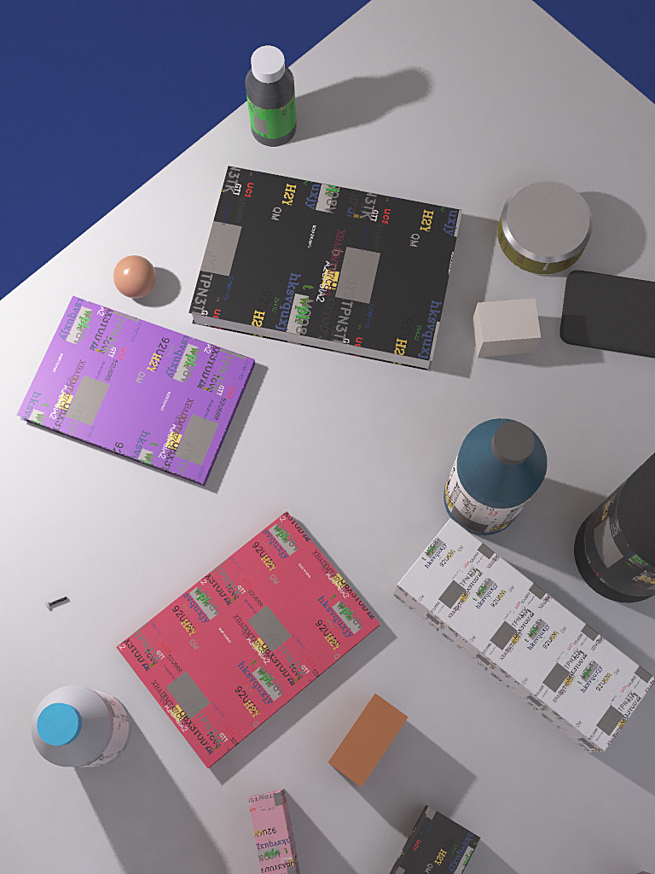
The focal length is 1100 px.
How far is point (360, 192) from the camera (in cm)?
104.2
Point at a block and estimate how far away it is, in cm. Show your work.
Location: (368, 740)
Edges: (344, 774), (391, 705)
Apparent size = sqrt((391 - 344)^2 + (774 - 705)^2) = 83 px
True size: about 6.6 cm
Distance from the camera = focal length * true size / apparent size = 1100 * 6.6 / 83 = 87.5 cm
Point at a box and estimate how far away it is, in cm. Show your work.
Location: (524, 638)
Edges: (421, 555), (627, 719)
Apparent size = sqrt((627 - 421)^2 + (719 - 555)^2) = 263 px
True size: about 20.6 cm
Distance from the camera = focal length * true size / apparent size = 1100 * 20.6 / 263 = 86.2 cm
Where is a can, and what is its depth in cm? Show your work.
Location: (544, 227)
Edges: (525, 270), (563, 184)
Apparent size = sqrt((563 - 525)^2 + (270 - 184)^2) = 94 px
True size: about 8.8 cm
Distance from the camera = focal length * true size / apparent size = 1100 * 8.8 / 94 = 103.0 cm
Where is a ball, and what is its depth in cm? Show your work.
Location: (134, 276)
Edges: (134, 255), (134, 298)
Apparent size = 298 - 255 = 43 px
True size: about 3.9 cm
Distance from the camera = focal length * true size / apparent size = 1100 * 3.9 / 43 = 99.8 cm
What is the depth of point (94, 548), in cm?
97.3
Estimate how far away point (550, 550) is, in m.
0.971
